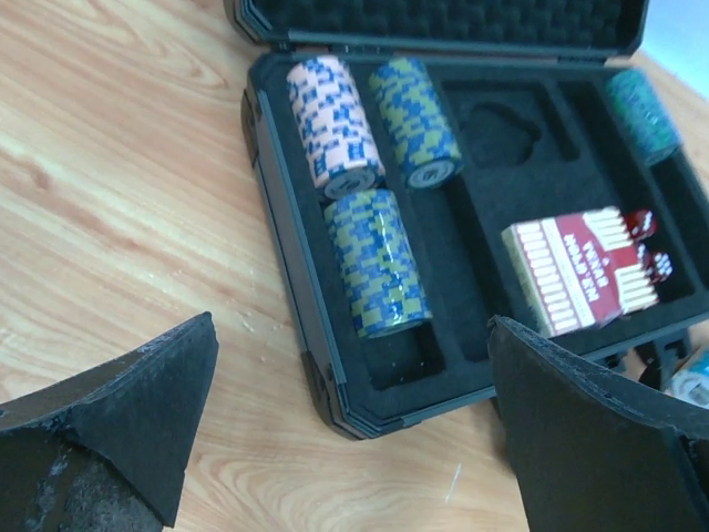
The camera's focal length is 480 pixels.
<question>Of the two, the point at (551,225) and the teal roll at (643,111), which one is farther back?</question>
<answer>The teal roll at (643,111).</answer>
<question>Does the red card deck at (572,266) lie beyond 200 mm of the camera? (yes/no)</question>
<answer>Yes.</answer>
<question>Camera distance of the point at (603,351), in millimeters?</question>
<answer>272 mm.</answer>
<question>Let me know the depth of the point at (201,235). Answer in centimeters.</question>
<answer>26.8 cm.</answer>
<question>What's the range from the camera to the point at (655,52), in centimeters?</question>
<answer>51.8 cm.</answer>
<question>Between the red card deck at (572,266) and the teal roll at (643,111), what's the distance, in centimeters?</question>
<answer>16.5 cm.</answer>
